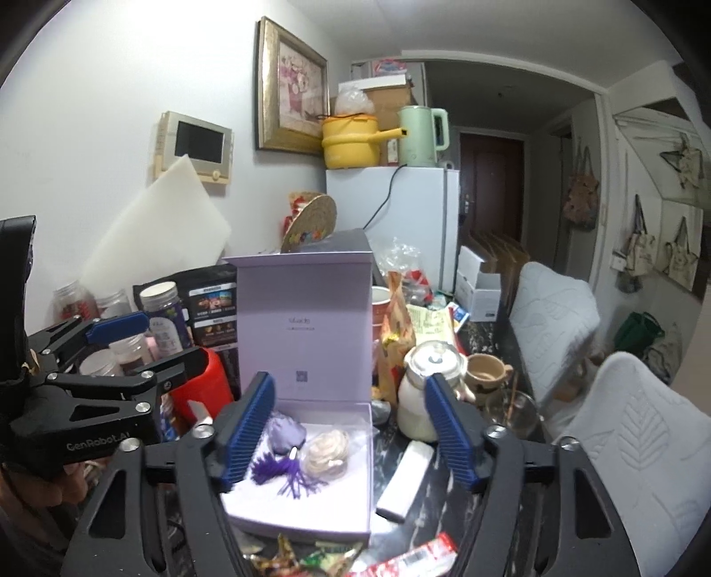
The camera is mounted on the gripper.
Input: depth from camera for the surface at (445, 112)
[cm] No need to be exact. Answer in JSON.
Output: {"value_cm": 80}
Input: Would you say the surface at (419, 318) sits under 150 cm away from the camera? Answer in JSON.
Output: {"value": true}
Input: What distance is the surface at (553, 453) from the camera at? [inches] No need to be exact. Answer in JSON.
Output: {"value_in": 3}
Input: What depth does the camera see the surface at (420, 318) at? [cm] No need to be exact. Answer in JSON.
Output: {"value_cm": 68}
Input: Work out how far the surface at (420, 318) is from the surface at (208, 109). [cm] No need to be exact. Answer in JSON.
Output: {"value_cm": 77}
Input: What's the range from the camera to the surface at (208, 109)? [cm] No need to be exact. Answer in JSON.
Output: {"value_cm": 49}
